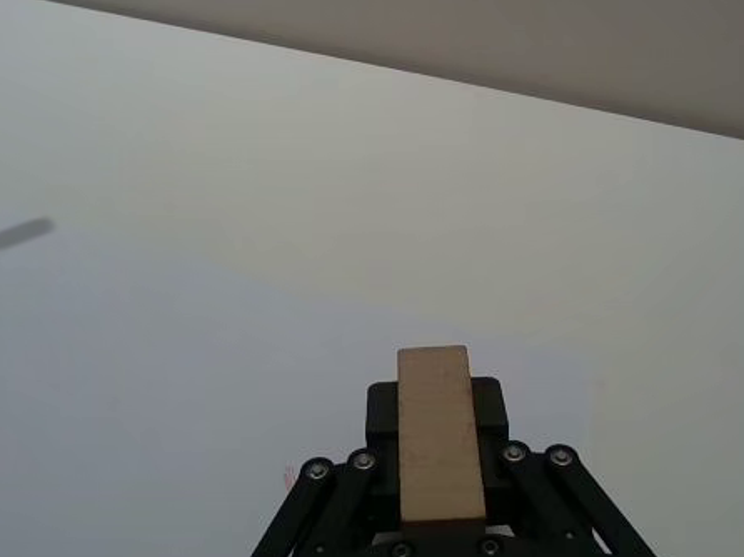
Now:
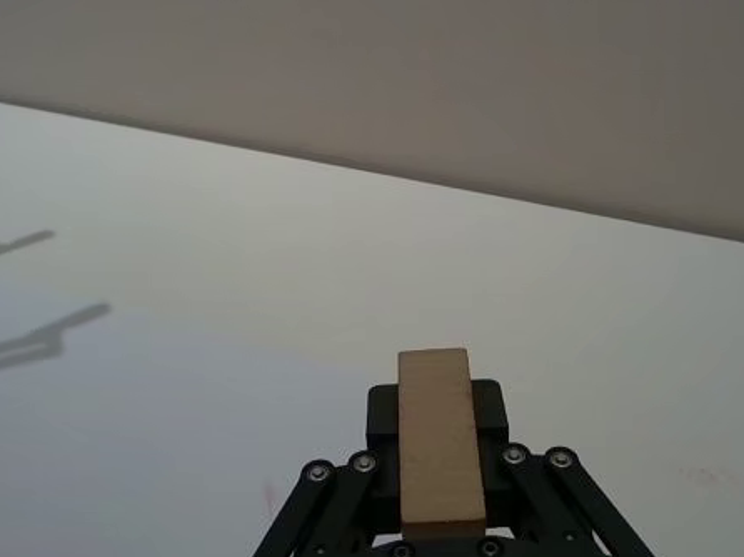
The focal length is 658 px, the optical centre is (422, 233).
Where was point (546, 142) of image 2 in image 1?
[607, 27]
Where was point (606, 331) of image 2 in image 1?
[697, 259]
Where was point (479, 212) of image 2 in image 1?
[522, 114]
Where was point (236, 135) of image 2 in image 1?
[214, 18]
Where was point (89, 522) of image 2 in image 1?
[19, 525]
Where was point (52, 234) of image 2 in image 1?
out of view
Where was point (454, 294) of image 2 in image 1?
[502, 211]
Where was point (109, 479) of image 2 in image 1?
[49, 460]
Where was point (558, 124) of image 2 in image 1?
[624, 3]
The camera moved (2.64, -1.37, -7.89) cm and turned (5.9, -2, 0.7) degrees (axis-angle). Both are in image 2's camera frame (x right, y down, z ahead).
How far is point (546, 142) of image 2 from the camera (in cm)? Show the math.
Match in image 1: (607, 27)
Lens distortion: small
Corrected for the turn = (607, 27) rotated by (-5.9, 2, -0.7) degrees = (625, 95)
Parallax in x = 625 - 546 = 79 px
Pixels from centre = 625 - 422 = 203 px
Depth = (focal length · move right - pixels from centre · move ahead) / parallax = (658 · 2.64 - 203 · (-7.89)) / 79 = (1737.12 - (-1601.67)) / 79 = 3338.79 / 79 = 42.3 cm
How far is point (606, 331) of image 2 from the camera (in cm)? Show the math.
Match in image 1: (697, 259)
Lens distortion: small
Corrected for the turn = (697, 259) rotated by (-5.9, 2, -0.7) degrees = (728, 325)
Parallax in x = 728 - 606 = 122 px
Pixels from centre = 728 - 422 = 306 px
Depth = (focal length · move right - pixels from centre · move ahead) / parallax = (658 · 2.64 - 306 · (-7.89)) / 122 = (1737.12 - (-2414.34)) / 122 = 4151.46 / 122 = 34.0 cm
